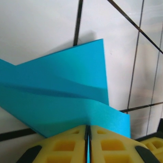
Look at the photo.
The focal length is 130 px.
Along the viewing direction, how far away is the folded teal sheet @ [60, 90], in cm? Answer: Roughly 8.2 centimetres.
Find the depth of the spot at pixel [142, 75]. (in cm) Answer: Roughly 18.5 centimetres.
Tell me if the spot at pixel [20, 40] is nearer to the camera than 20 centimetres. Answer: Yes.
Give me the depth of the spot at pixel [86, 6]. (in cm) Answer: Roughly 9.3 centimetres.
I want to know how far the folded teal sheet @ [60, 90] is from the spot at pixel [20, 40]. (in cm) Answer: Roughly 3.4 centimetres.
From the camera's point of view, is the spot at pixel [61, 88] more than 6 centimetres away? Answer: Yes.
